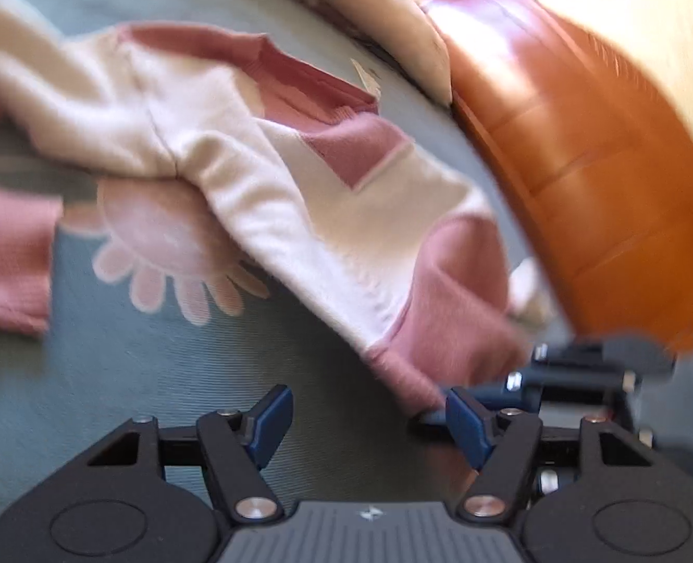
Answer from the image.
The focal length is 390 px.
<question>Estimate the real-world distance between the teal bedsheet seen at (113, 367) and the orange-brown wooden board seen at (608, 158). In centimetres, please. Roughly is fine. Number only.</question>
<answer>113</answer>
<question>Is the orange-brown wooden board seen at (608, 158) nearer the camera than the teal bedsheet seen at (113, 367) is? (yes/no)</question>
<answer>No.</answer>
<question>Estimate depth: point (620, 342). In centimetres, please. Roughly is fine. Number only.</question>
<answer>17</answer>
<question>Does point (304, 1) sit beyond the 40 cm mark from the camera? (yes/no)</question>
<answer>Yes.</answer>
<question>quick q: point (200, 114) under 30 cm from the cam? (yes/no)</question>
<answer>Yes.</answer>
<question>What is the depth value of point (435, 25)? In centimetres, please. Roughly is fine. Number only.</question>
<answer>132</answer>
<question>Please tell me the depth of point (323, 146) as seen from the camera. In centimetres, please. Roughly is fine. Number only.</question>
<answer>28</answer>
